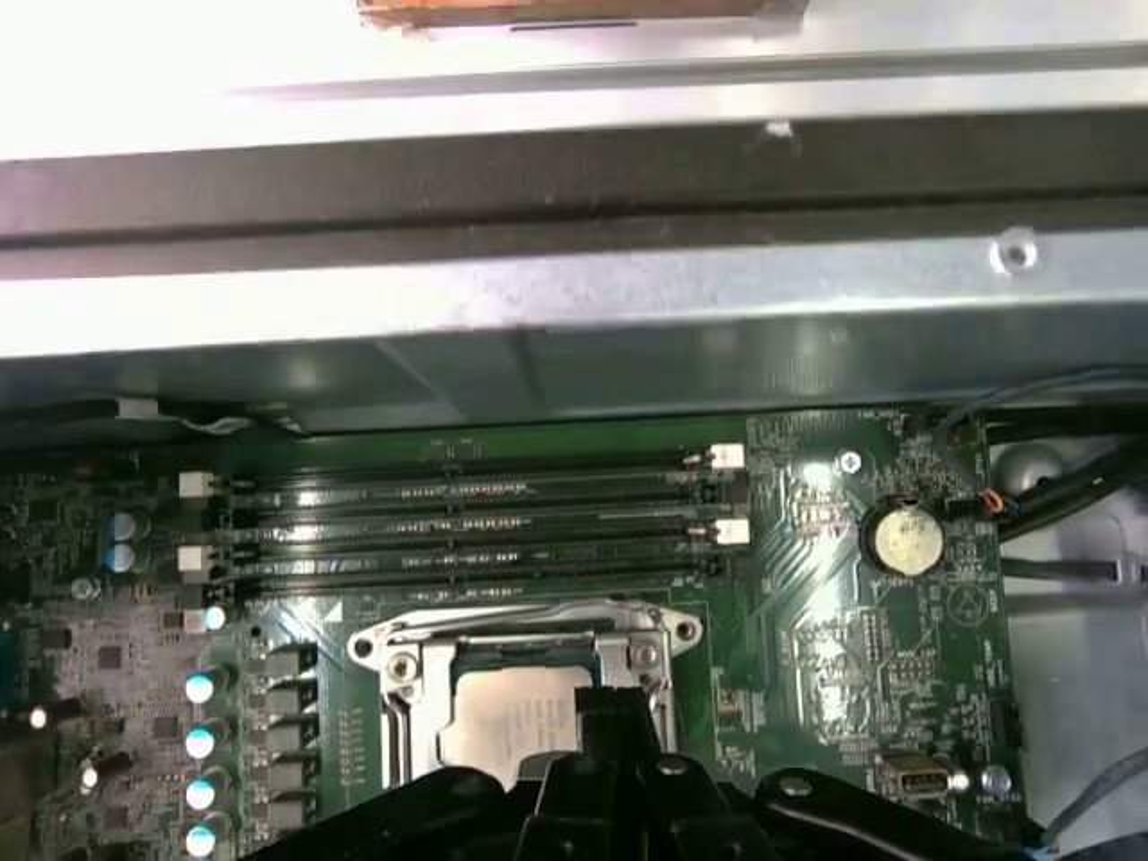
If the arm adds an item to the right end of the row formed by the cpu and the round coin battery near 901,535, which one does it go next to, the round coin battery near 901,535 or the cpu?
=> The round coin battery.
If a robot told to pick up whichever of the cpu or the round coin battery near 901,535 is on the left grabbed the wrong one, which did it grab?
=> The round coin battery.
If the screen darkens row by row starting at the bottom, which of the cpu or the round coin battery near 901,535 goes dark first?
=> The cpu.
